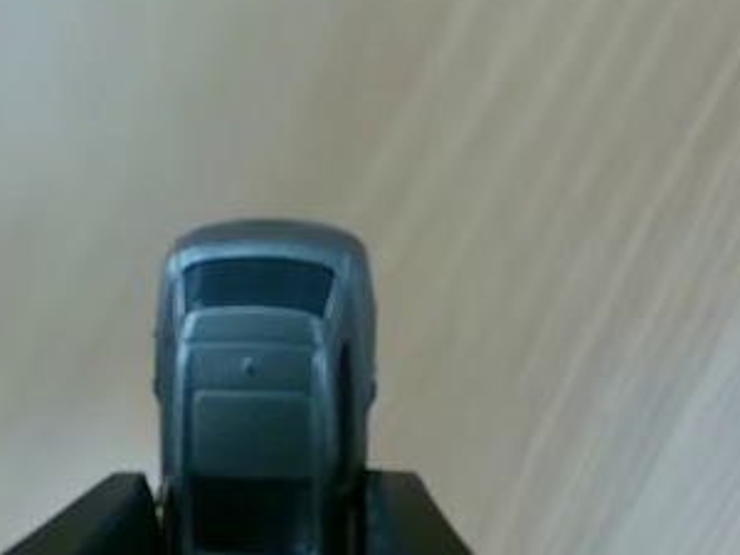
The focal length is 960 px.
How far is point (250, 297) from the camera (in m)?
0.10
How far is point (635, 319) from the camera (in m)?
0.19
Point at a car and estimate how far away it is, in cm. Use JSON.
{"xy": [267, 299], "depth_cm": 10.5}
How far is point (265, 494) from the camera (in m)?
0.10
